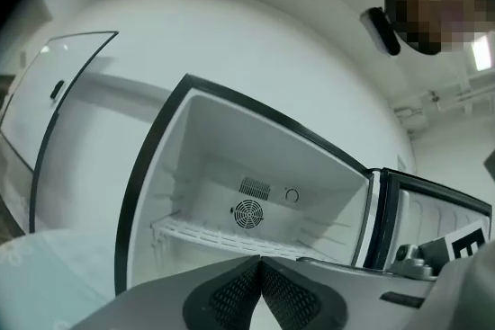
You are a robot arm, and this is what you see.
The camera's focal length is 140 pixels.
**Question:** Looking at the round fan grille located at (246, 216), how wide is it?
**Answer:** 7.6 centimeters.

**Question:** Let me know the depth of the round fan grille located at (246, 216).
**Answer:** 36.0 centimeters.

